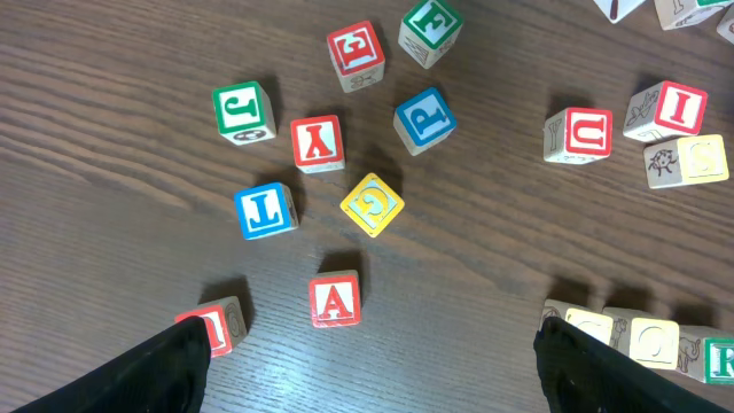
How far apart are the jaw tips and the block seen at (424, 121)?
Estimated at 6.7 inches.
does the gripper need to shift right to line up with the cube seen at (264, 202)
no
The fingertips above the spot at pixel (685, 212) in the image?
No.
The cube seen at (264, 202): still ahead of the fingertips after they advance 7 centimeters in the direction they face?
yes
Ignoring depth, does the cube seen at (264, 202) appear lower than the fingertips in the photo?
No.
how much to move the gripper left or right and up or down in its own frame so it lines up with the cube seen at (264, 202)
You'd move 2.6 inches to the left and 1.1 inches down.
